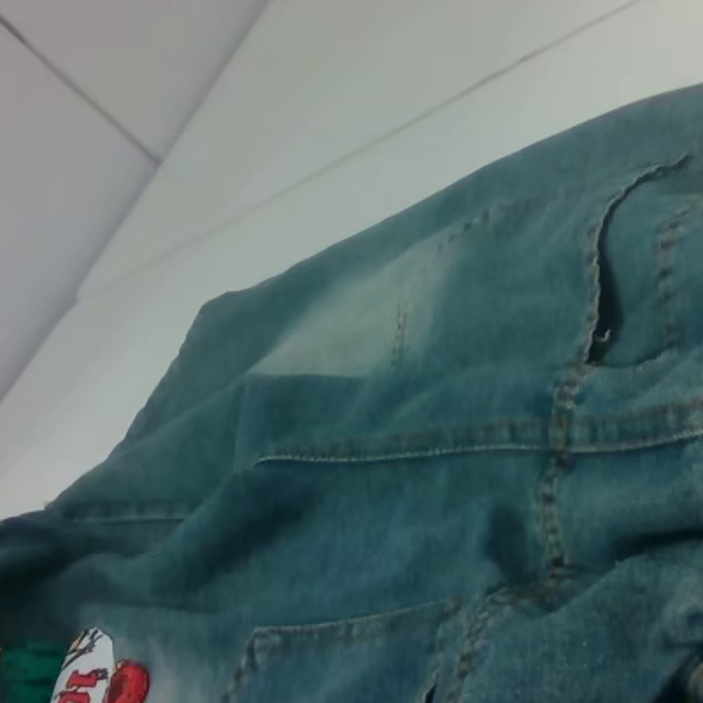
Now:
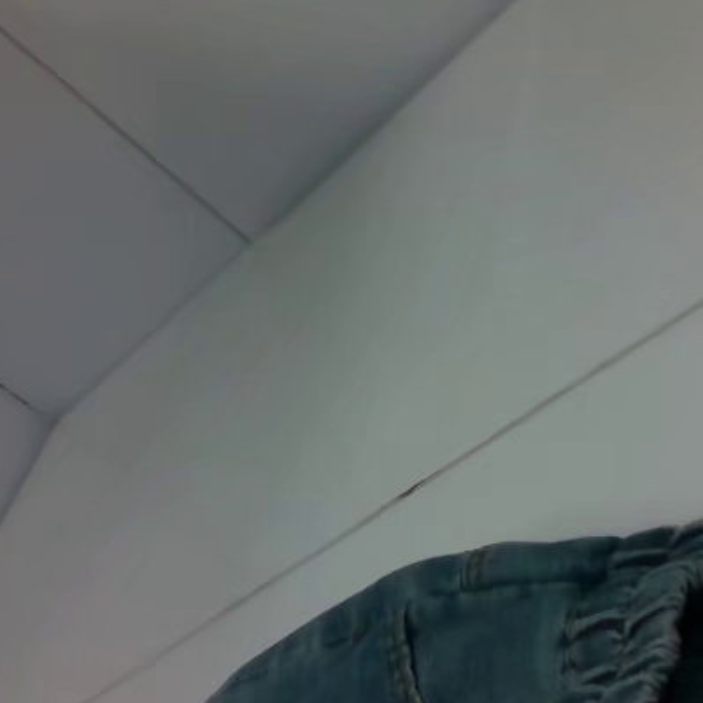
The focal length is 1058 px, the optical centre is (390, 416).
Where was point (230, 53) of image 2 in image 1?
out of view
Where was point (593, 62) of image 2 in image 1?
out of view
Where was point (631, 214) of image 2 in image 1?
out of view
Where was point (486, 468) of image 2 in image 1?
out of view
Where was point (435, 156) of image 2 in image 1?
out of view
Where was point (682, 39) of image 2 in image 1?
out of view
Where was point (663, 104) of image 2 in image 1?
out of view
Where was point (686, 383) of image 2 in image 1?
out of view
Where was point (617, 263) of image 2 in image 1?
out of view
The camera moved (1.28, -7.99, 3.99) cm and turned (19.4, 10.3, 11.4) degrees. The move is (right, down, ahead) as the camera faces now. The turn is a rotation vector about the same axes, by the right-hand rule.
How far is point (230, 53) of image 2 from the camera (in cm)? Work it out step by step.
In image 1: out of view, so can't triangulate
Depth ≈ 94.6 cm
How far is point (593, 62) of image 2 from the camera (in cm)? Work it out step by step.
In image 1: out of view, so can't triangulate
Depth ≈ 68.0 cm
